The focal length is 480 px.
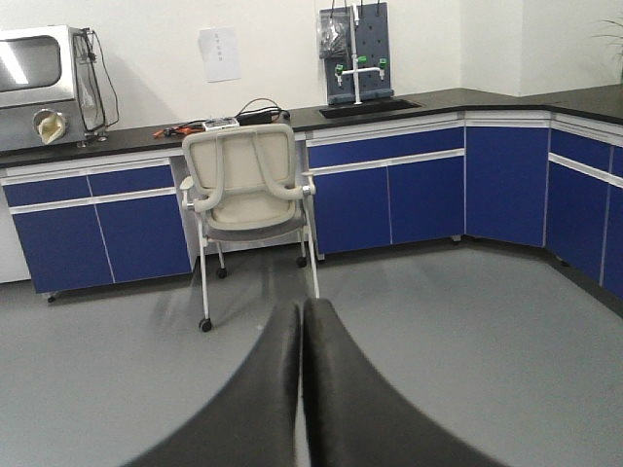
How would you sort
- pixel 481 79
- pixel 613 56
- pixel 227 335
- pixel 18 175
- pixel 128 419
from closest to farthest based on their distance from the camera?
pixel 128 419
pixel 227 335
pixel 18 175
pixel 613 56
pixel 481 79

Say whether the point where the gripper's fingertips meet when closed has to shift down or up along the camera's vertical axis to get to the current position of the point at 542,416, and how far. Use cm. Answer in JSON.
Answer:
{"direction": "down", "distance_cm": 56.5}

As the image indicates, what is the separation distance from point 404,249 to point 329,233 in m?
0.44

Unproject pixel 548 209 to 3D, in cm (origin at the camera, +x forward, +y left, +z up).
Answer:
(218.8, -112.4, 1.0)

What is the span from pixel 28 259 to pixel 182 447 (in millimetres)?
2603

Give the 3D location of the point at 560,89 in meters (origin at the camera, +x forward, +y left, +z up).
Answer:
(2.367, -1.272, 0.598)

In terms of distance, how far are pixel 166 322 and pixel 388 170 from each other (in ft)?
4.14

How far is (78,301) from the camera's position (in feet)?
8.04

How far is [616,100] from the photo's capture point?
6.544 feet

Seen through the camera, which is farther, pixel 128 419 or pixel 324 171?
pixel 324 171

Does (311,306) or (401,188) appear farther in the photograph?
(401,188)

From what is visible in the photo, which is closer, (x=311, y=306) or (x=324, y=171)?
(x=311, y=306)

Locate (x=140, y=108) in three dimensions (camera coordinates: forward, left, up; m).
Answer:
(2.824, 0.936, 0.607)

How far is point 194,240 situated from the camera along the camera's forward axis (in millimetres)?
2420

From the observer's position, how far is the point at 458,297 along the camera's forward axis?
2.07 metres

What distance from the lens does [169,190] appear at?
2276 millimetres

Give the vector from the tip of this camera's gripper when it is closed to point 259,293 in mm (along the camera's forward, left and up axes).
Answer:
(2184, 197, -362)

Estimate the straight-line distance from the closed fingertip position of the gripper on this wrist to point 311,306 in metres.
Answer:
0.01

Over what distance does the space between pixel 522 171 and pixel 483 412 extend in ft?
3.93

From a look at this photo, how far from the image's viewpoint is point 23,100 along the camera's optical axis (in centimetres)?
223.4

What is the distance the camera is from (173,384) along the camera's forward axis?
171.7 cm

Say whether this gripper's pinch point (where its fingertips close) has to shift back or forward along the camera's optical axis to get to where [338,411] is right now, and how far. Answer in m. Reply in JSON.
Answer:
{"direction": "back", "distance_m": 0.050}

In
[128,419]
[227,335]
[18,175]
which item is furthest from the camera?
[18,175]

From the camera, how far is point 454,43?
9.474 ft

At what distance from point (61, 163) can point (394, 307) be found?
1.62m

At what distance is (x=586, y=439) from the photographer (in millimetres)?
1303

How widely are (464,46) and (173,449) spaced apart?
308.4cm
